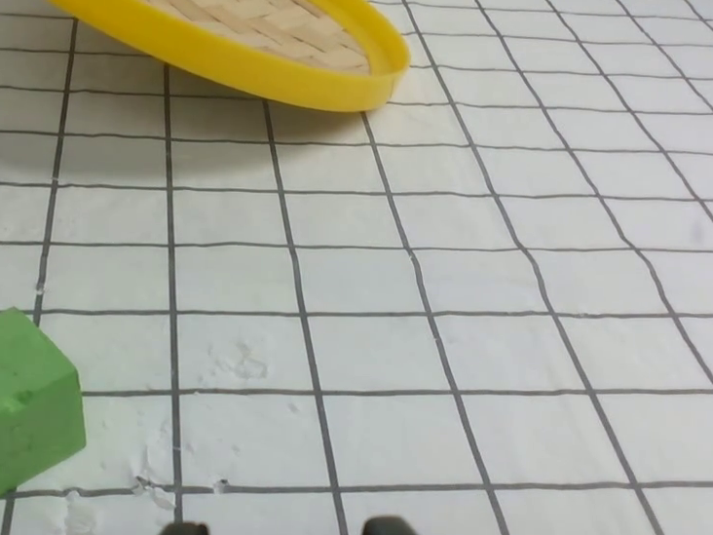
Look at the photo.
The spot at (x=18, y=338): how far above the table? ~3.5 cm
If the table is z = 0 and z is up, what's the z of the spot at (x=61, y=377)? ~3.4 cm
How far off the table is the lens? ~21.0 cm
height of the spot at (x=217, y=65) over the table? ~4.7 cm
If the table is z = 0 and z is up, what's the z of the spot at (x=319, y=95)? ~2.9 cm
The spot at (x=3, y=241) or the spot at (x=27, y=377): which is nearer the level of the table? the spot at (x=3, y=241)
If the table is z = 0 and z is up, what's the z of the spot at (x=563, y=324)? ~0.0 cm
